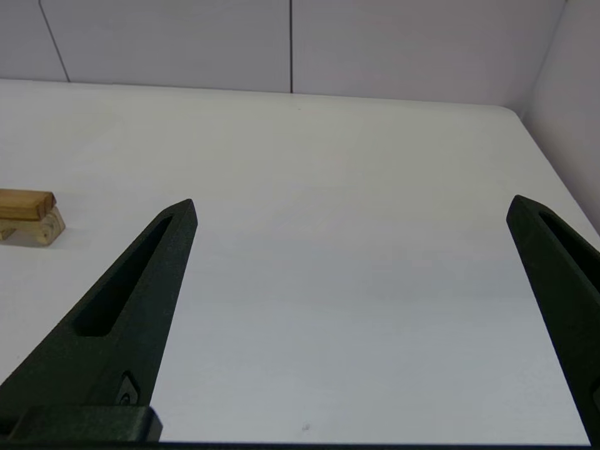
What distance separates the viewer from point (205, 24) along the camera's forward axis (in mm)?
654

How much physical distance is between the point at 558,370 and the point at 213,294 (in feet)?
1.014

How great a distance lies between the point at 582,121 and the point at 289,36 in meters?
0.451

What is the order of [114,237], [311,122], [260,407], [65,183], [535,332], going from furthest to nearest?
[311,122]
[65,183]
[114,237]
[535,332]
[260,407]

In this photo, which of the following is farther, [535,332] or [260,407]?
[535,332]

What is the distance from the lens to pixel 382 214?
47.7 cm

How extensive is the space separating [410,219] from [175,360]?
0.295 metres

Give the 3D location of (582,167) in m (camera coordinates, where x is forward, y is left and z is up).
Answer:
(0.529, -0.381, 0.077)

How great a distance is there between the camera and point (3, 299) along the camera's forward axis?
15.01 inches

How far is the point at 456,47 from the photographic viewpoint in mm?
641

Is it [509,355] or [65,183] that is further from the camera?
[65,183]

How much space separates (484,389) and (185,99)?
635 millimetres

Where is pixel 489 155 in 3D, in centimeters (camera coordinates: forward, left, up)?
(58.4, -28.0, 10.2)

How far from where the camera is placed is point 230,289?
391 mm

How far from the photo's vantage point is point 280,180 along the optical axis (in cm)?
52.9

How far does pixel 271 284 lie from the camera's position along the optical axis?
0.397 m

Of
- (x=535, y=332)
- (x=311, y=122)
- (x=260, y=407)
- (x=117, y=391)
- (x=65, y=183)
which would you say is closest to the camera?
(x=117, y=391)

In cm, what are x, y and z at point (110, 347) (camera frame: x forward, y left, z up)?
(7.4, 3.4, -2.2)

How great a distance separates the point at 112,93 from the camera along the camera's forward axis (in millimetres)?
728

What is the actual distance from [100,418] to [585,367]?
92 millimetres

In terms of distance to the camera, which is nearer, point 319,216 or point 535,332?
point 535,332

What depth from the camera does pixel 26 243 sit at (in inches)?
17.22

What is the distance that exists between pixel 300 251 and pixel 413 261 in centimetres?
11.9
